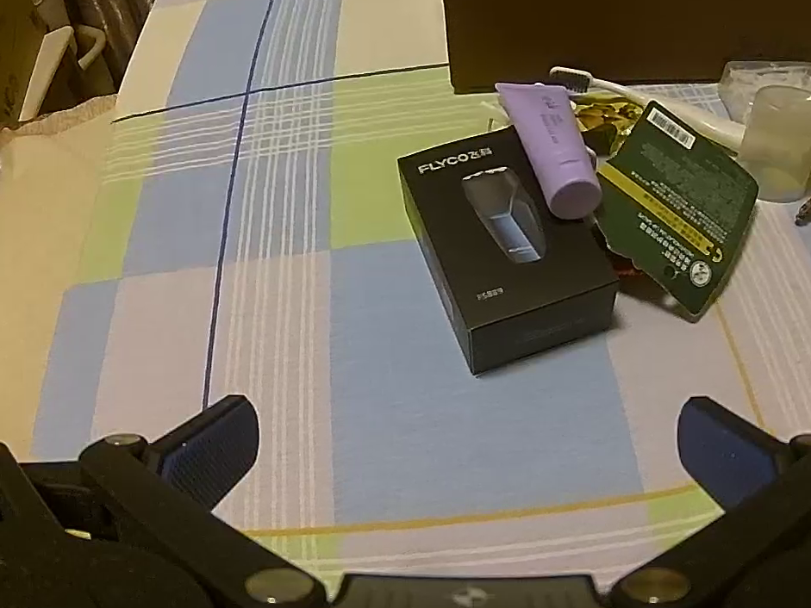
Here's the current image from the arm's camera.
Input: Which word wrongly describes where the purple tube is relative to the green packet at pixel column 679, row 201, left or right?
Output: Right
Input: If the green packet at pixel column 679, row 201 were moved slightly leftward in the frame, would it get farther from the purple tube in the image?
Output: No
